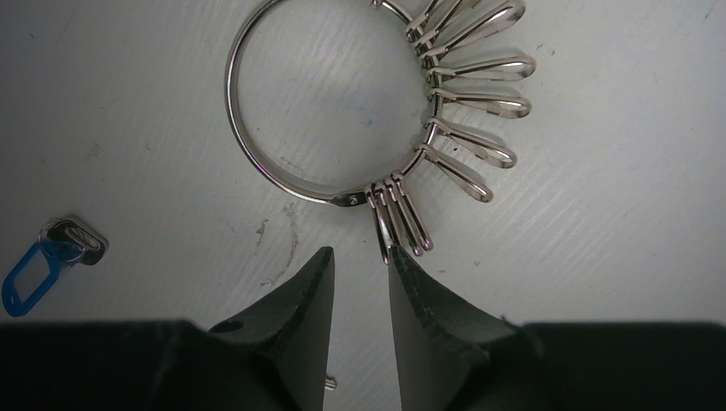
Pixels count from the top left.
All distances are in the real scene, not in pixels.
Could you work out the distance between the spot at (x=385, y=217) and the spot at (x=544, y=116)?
7.5 centimetres
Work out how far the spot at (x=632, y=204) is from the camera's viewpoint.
15.9 centimetres
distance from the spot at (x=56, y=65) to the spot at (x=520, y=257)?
21.1 centimetres
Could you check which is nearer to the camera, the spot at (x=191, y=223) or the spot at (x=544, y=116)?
the spot at (x=544, y=116)
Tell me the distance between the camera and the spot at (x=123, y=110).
14.9 centimetres
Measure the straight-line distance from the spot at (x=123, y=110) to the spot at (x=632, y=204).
21.8 centimetres
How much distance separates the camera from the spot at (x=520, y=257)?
17.1 centimetres
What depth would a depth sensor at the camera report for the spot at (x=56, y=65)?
14.3 centimetres
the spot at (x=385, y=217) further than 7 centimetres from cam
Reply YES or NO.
YES
